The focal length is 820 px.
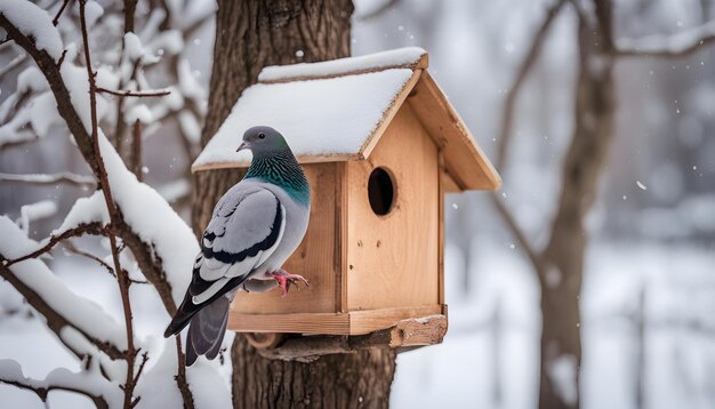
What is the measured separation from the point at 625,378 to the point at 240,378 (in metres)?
8.86

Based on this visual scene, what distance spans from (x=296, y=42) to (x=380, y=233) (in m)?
1.18

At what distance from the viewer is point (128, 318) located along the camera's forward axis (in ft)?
8.09

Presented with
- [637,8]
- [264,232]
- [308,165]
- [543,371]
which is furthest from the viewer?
[637,8]

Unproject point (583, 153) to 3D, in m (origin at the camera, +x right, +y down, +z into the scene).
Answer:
(2.02, -0.46, 7.31)

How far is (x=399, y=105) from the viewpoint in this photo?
2.96 m

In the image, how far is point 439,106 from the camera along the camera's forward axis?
3.20 m

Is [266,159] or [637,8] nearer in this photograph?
[266,159]

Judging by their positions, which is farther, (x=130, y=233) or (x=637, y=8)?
(x=637, y=8)

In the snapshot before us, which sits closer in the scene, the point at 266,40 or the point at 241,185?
the point at 241,185

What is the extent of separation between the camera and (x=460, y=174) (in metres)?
3.64

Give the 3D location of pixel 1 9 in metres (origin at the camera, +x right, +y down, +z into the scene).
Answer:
(-1.23, -0.68, 2.83)

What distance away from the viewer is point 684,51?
22.7 ft

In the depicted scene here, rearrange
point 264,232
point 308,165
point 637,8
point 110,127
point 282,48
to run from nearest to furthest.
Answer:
point 264,232 → point 308,165 → point 282,48 → point 110,127 → point 637,8

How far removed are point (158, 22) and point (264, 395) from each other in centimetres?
324

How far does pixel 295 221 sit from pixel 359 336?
52 cm

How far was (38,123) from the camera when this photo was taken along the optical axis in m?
3.62

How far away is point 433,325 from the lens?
3074 millimetres

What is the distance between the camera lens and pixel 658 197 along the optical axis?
13844 millimetres

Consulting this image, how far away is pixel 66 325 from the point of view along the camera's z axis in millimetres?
3252

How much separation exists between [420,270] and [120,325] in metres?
1.27

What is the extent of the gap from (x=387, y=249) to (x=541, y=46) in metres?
5.16

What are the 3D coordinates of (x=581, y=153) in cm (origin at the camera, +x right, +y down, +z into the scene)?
(201, -46, 732)
